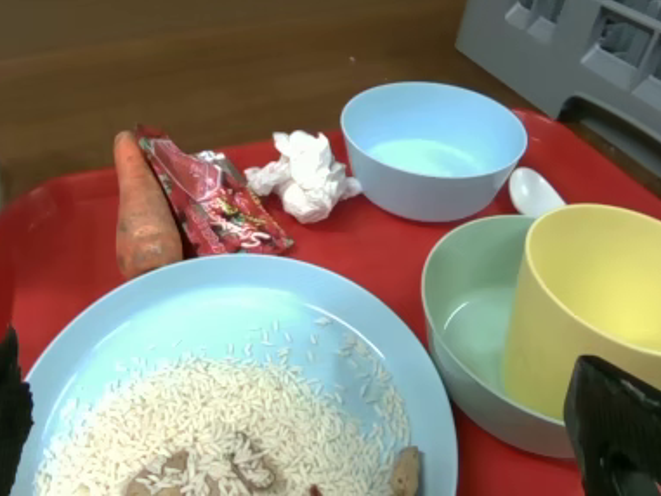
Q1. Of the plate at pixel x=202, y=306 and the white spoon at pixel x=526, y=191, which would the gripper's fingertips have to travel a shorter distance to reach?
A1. The plate.

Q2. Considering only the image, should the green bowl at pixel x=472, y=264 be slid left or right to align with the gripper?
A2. Left.

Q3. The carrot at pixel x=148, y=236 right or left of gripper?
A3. Left.

